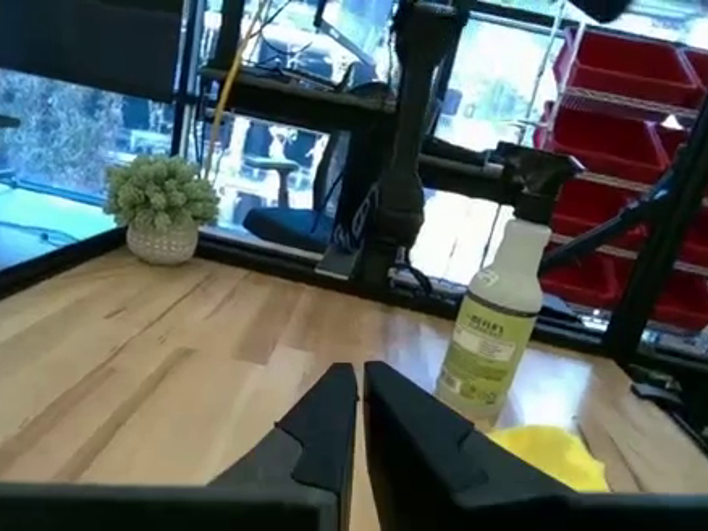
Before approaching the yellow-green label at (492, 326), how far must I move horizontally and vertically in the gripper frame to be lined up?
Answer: 148 mm right, 126 mm down
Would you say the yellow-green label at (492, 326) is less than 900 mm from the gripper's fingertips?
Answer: yes
